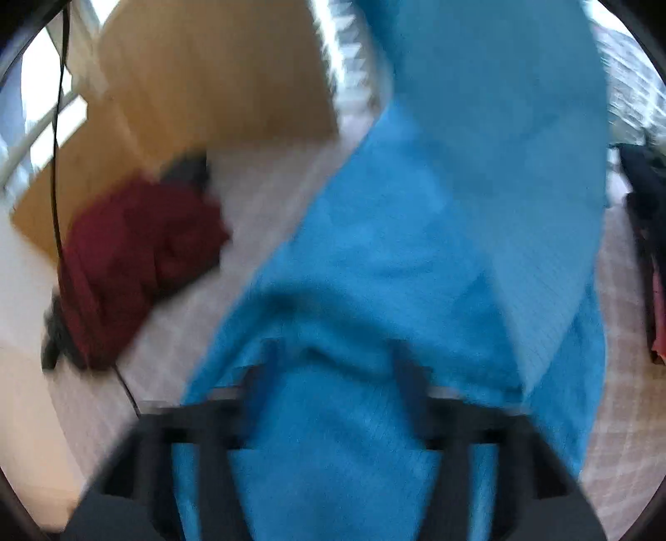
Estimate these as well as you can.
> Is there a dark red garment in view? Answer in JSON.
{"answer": true}
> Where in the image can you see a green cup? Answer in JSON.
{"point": null}
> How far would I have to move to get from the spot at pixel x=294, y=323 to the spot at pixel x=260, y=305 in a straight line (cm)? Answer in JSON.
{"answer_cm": 2.7}
